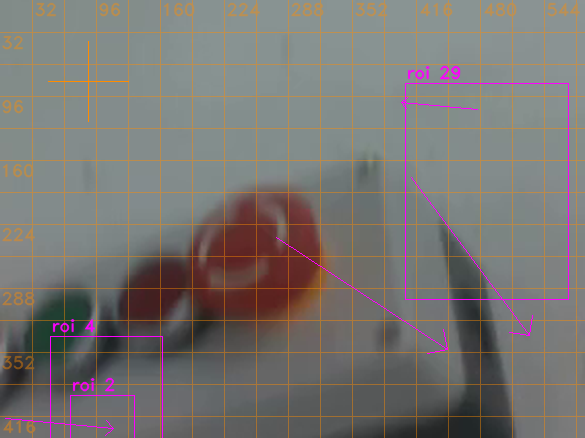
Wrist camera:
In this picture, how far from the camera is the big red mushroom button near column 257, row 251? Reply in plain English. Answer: Approximately 324 mm.
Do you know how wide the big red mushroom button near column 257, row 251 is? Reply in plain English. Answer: My estimate is 36 mm.
